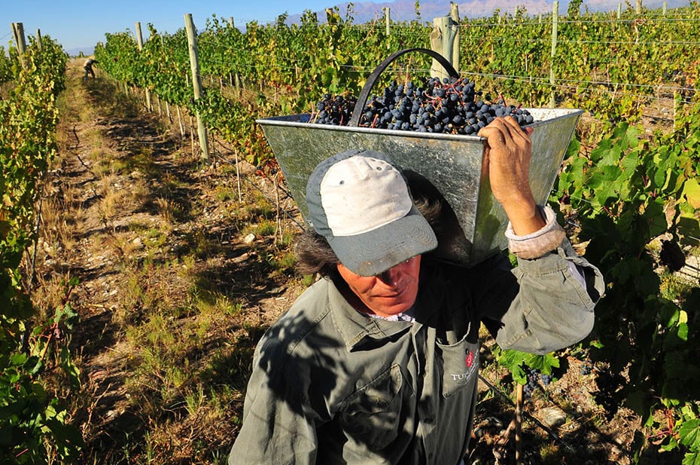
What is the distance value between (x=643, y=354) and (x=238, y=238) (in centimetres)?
530

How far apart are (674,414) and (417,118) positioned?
212cm

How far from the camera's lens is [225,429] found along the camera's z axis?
3.48 m

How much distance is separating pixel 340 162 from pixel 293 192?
0.50 metres

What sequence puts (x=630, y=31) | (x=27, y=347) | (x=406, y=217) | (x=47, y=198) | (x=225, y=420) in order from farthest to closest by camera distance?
(x=630, y=31) > (x=47, y=198) > (x=27, y=347) > (x=225, y=420) > (x=406, y=217)

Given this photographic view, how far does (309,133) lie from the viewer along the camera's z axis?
1.38 m

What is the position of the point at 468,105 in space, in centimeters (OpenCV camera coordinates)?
(30, -32, 132)

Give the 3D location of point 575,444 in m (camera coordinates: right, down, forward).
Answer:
(1.34, 1.26, 3.13)

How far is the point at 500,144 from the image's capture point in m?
1.10

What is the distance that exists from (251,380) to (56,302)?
4.37 m

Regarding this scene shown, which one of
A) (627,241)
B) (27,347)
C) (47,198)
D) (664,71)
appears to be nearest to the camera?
(627,241)

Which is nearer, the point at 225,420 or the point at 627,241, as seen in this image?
the point at 627,241

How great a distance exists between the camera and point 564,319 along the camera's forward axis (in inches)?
53.4

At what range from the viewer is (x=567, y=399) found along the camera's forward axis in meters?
3.51

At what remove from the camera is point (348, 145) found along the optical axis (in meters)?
1.32

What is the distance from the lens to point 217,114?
309 inches

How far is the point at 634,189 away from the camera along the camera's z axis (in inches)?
82.4

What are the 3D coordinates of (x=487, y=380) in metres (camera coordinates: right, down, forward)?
(0.96, 1.03, 3.68)

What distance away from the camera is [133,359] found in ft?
14.2

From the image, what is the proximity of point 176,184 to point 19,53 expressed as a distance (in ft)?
30.2

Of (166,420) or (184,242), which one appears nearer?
(166,420)

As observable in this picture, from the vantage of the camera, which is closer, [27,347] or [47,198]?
[27,347]

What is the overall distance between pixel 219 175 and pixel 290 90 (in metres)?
3.47
